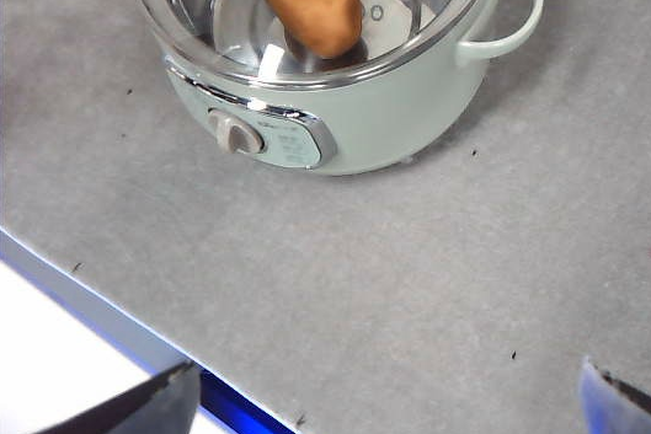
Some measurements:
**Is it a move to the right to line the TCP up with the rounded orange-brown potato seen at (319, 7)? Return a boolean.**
false

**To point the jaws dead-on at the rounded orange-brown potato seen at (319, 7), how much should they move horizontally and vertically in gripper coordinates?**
The alignment correction needed for the rounded orange-brown potato seen at (319, 7) in the tool frame is 5.4 cm left and 10.1 cm up.

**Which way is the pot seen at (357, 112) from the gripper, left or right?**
With the gripper as reference, the pot seen at (357, 112) sits to the left.

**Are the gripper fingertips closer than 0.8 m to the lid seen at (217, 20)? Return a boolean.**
true

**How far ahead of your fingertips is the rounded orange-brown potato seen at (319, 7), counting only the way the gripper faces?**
The forward offset of the rounded orange-brown potato seen at (319, 7) from the gripper's fingertips along the gripper's axis is 29.4 cm.

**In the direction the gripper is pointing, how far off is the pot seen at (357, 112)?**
Counting only the direction the gripper points, the pot seen at (357, 112) is ahead of the jaw tips by 24.4 cm.

